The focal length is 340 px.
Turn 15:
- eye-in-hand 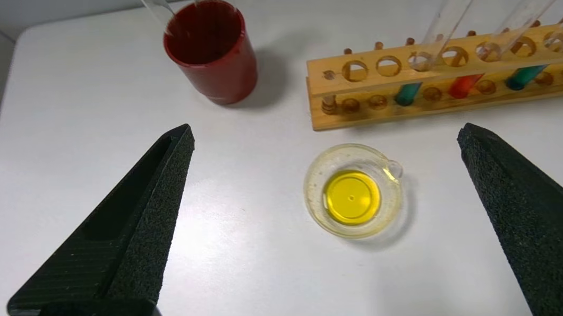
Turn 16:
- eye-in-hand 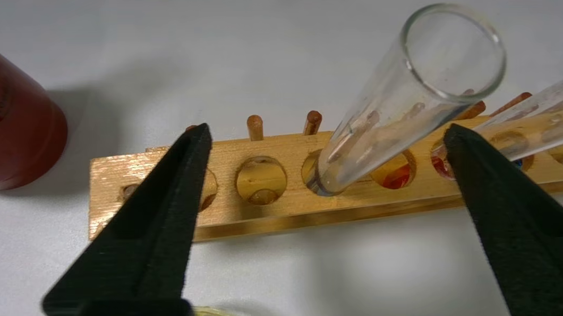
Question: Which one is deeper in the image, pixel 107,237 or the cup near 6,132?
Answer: The cup near 6,132.

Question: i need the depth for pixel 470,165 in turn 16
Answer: 4.0 in.

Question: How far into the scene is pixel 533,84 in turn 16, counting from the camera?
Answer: 10.6 in.

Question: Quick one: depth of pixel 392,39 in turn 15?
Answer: 16.0 in.

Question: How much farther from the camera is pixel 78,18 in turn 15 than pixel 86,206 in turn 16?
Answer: 10.2 in.

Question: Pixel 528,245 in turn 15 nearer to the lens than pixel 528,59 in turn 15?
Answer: Yes.

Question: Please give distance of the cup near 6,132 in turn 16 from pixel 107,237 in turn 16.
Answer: 6.5 in.

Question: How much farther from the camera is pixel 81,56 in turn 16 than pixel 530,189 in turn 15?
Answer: 7.4 in.

